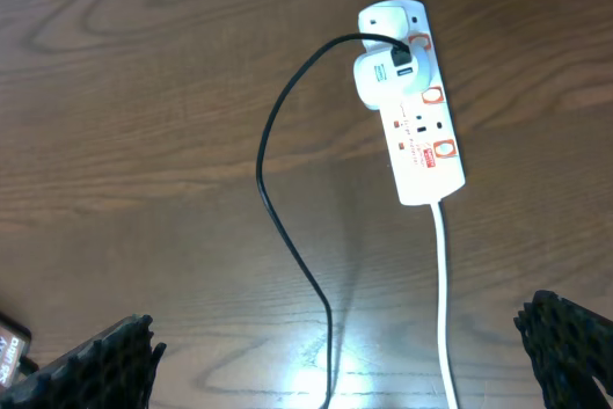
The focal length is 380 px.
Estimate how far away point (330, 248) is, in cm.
41.1
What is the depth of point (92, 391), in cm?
7.4
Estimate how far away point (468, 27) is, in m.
0.39
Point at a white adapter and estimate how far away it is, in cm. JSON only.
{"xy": [398, 82], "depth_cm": 34.1}
